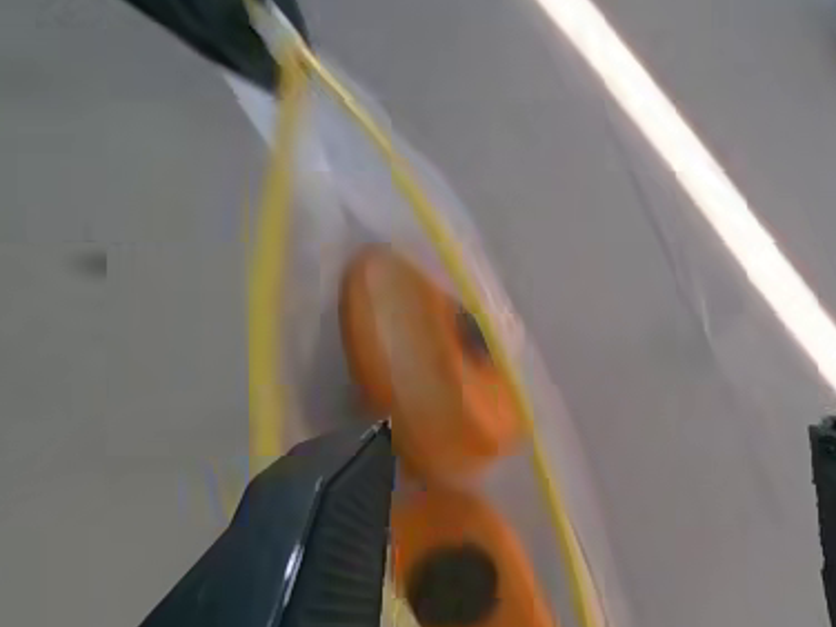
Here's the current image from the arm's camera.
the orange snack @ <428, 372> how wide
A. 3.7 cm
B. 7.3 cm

A

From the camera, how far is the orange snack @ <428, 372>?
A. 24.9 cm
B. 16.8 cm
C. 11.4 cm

A

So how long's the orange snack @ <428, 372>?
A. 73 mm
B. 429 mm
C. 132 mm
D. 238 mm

A

